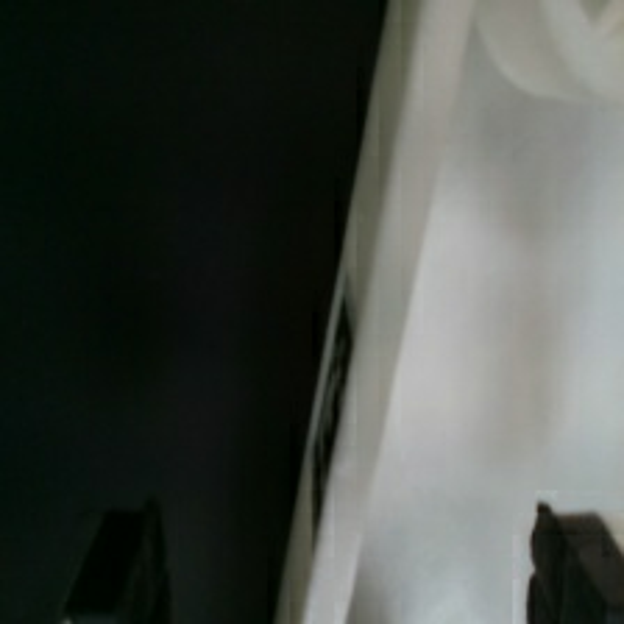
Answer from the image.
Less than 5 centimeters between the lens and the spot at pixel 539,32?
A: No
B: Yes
A: No
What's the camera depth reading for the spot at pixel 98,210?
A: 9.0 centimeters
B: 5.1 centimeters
A: 9.0 centimeters
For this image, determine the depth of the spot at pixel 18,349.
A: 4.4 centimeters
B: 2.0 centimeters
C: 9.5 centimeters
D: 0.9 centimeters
C: 9.5 centimeters
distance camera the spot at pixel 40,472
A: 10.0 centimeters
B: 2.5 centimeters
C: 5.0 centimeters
A: 10.0 centimeters
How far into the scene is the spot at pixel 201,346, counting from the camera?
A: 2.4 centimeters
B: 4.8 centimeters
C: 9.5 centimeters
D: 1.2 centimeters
C: 9.5 centimeters
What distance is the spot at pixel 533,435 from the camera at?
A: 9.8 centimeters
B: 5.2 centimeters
A: 9.8 centimeters
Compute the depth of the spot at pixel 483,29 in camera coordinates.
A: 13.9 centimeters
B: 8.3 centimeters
B: 8.3 centimeters
